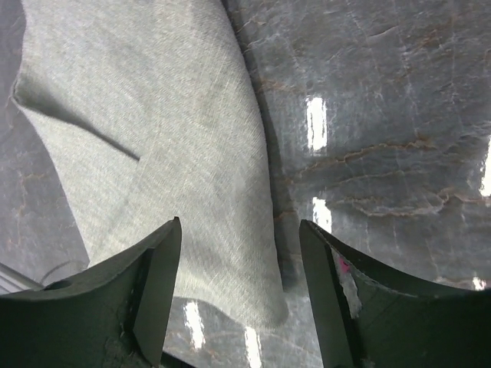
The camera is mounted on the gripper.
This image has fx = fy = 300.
Give the depth of the napkin seen at (153, 116) relative to the camera. Tell me briefly. -> 0.207 meters or so.
How big is the sideways gap from the hand to the napkin seen at (153, 116), and which way? Answer in a sentence. -> That's 0.060 meters to the left.
